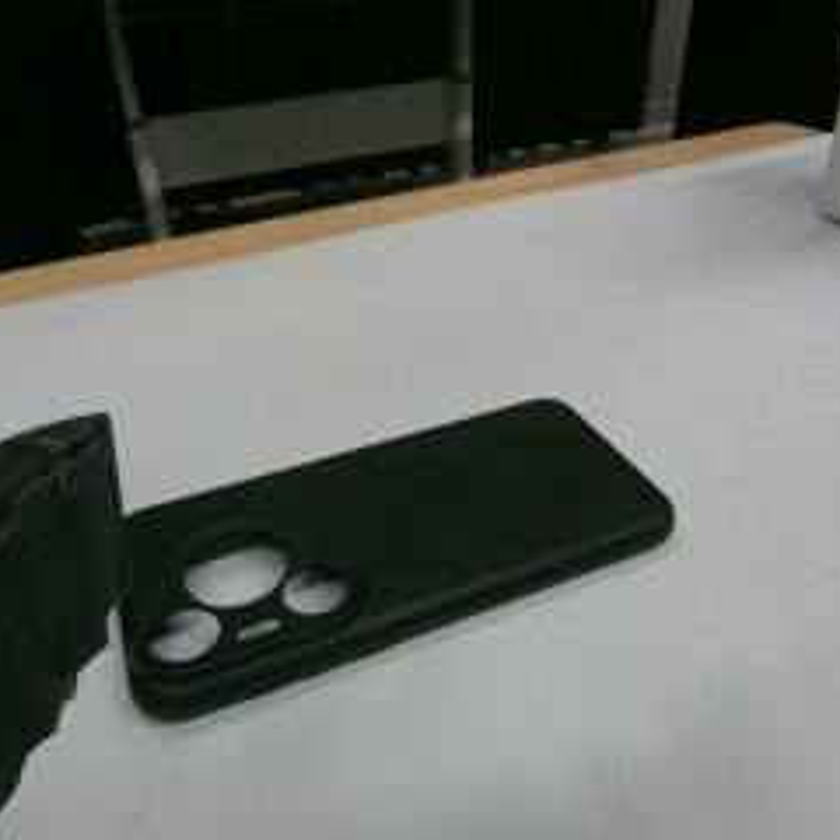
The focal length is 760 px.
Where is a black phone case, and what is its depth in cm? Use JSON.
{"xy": [481, 509], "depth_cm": 23.7}
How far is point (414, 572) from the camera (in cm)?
21.6
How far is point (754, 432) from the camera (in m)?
0.284
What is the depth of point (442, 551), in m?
0.222
